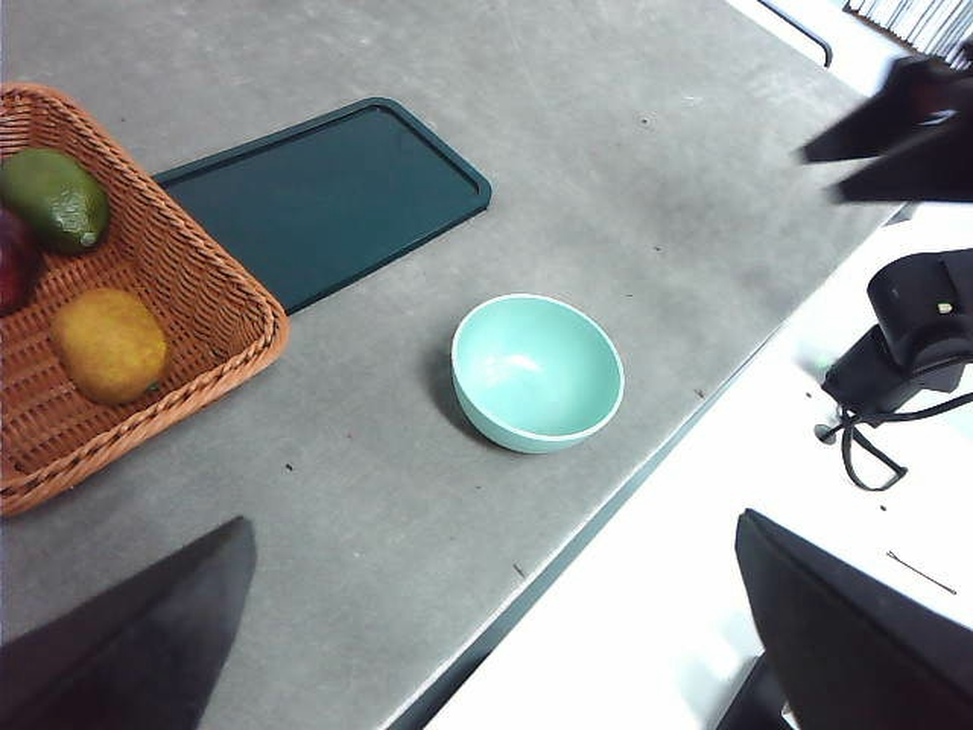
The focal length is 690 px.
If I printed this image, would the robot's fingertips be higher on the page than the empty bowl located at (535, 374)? No
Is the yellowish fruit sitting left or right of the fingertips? Left
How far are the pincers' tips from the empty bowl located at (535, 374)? Approximately 39.4 centimetres
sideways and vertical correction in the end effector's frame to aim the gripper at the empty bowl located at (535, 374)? Right 2.7 centimetres; down 11.6 centimetres
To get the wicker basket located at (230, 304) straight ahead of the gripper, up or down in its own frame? Down
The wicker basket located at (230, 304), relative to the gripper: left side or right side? Left
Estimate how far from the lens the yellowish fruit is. Approximately 39.3 centimetres
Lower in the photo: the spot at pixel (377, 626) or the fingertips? The spot at pixel (377, 626)
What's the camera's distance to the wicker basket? Approximately 43.5 centimetres
